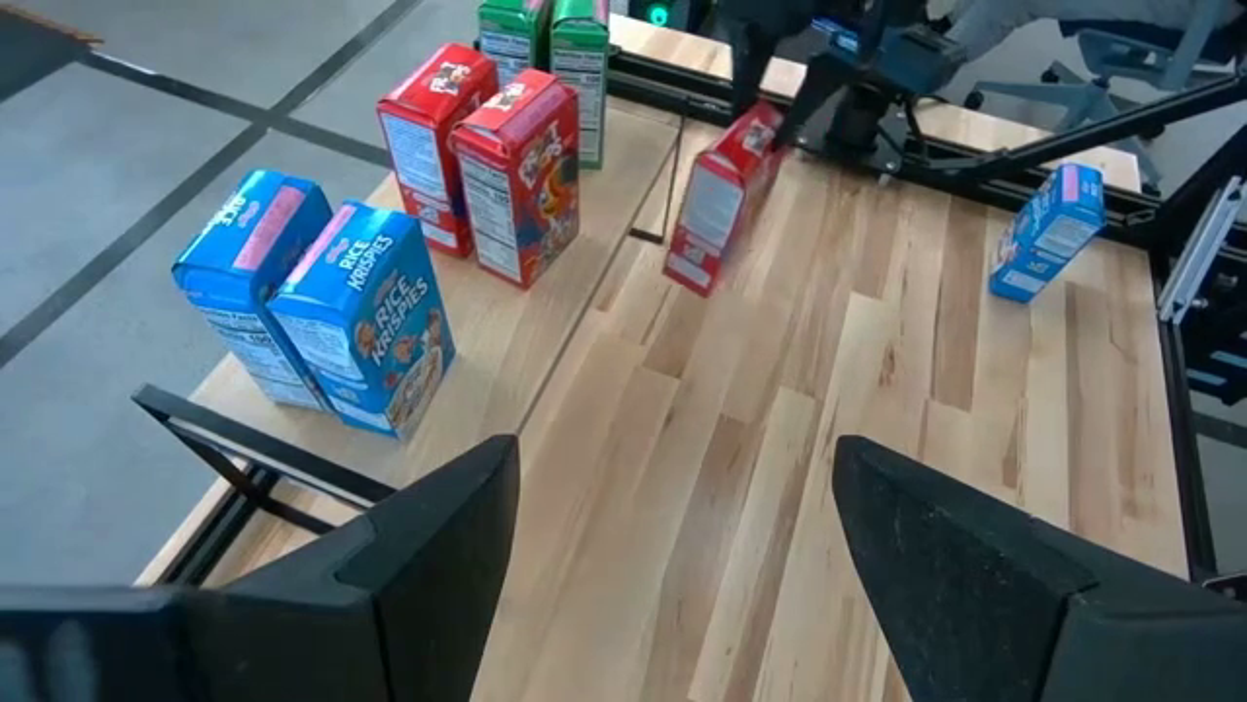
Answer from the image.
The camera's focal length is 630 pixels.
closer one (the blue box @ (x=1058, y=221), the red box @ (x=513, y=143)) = the red box
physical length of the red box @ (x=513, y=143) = 12.9 centimetres
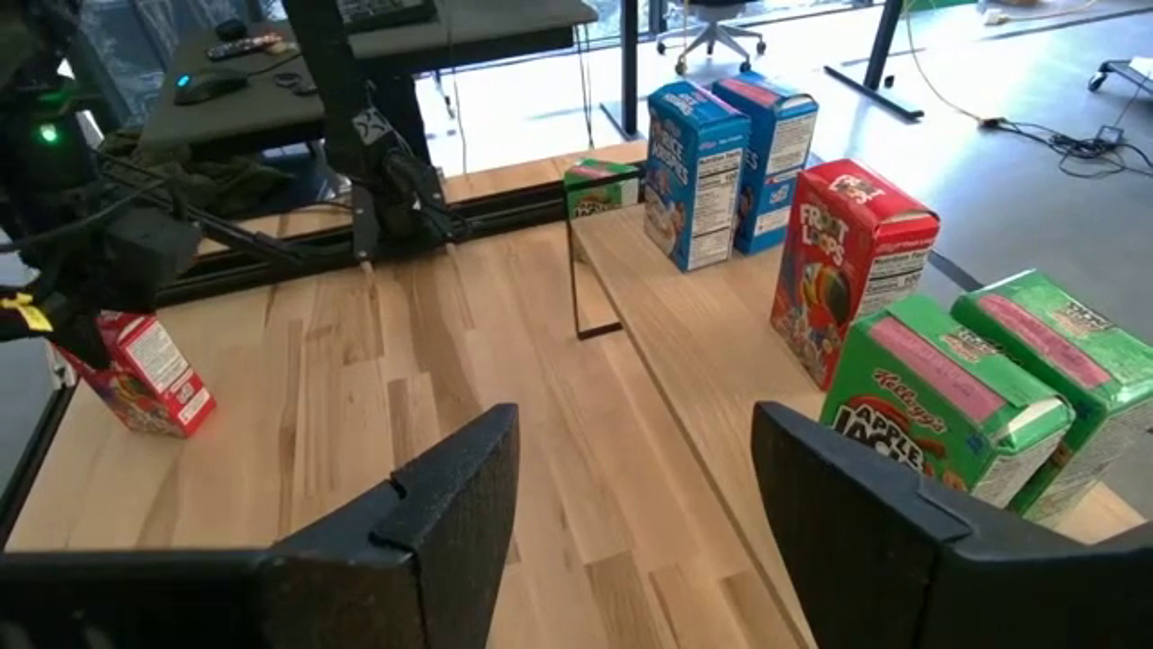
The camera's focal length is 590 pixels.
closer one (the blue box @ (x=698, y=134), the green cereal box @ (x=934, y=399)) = the green cereal box
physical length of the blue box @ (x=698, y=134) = 13.4 centimetres
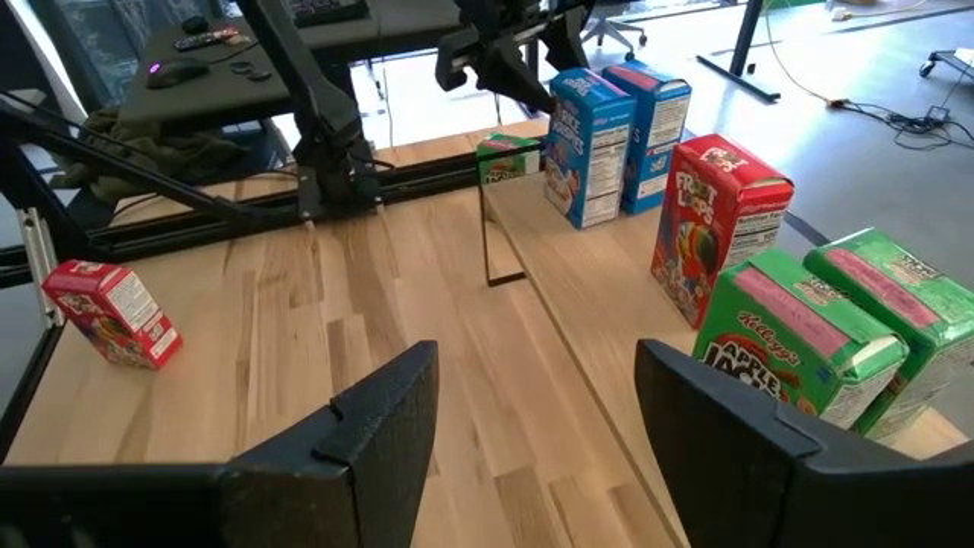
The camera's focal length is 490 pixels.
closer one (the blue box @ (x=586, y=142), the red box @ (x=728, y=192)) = the red box
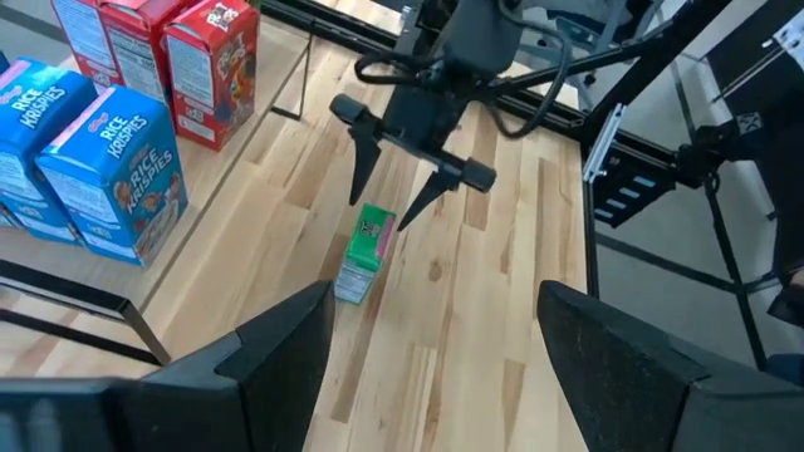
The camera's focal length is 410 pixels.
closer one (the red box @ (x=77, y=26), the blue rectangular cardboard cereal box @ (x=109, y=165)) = the blue rectangular cardboard cereal box
